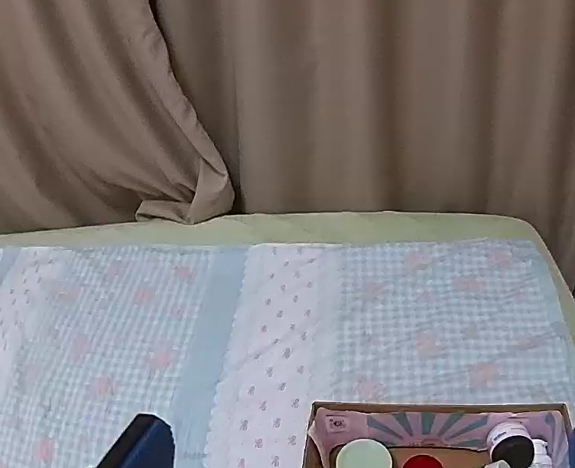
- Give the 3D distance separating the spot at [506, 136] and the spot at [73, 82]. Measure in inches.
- About 36.5 inches, straight-line.
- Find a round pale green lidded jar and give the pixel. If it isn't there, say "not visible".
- [365, 466]
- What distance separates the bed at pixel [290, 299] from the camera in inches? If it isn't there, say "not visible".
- I'd say 31.3 inches.
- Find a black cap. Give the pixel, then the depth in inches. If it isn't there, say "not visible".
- [509, 445], 17.7 inches
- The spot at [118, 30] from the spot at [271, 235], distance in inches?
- About 20.4 inches, straight-line.
